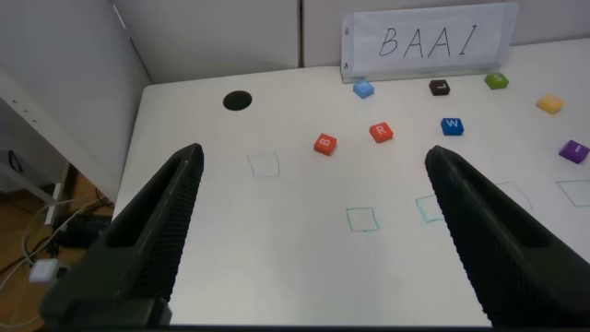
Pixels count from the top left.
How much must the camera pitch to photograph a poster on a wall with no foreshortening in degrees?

55 degrees

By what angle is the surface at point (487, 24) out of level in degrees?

61 degrees

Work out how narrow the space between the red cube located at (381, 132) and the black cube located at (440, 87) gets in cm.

14.3 centimetres

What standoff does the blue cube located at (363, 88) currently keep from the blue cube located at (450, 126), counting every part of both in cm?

13.7 centimetres

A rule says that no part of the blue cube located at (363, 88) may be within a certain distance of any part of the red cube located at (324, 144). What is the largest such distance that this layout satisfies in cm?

13.0 centimetres

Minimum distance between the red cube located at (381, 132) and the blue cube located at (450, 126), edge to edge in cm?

9.2 centimetres

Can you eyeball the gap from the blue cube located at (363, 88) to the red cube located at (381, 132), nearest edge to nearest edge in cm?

8.4 centimetres

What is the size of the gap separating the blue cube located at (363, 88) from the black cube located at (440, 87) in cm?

11.2 centimetres

